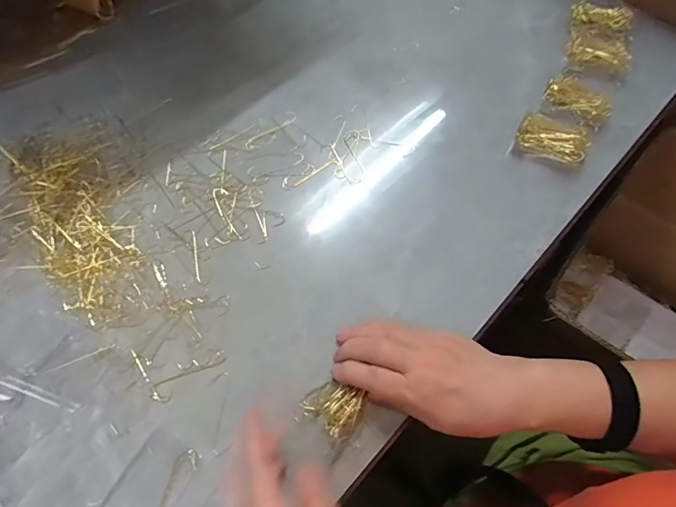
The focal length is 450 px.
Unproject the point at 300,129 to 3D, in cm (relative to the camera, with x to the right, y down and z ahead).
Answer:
(-4.1, -13.7, 49.8)

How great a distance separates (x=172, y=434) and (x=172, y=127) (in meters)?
0.322

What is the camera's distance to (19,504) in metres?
0.356

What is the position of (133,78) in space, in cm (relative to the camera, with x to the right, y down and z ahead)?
(-24.5, -21.0, 55.3)

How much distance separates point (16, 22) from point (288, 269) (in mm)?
469

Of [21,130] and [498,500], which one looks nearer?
[498,500]

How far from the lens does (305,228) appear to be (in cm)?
44.1

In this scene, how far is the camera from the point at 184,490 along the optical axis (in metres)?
0.348

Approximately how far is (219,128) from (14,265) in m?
0.236

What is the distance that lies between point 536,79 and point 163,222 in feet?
1.441

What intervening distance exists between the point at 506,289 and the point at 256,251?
0.236m

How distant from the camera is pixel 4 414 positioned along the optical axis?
1.228 feet

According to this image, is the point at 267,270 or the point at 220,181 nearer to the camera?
the point at 267,270

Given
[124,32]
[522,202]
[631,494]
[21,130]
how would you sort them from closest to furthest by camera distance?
[631,494] < [522,202] < [21,130] < [124,32]

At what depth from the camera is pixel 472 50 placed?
1.738ft

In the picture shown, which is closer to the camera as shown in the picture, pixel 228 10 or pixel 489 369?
pixel 489 369

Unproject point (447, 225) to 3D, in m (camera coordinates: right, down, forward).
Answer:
(0.109, -0.028, 0.438)

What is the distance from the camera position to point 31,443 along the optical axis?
37.1cm

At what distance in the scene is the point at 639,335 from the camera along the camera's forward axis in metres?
0.761

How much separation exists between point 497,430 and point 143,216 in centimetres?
37.6

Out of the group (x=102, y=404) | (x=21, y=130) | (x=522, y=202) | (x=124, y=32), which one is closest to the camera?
(x=102, y=404)

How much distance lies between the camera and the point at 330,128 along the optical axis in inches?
19.49

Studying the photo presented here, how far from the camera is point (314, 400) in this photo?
1.200ft
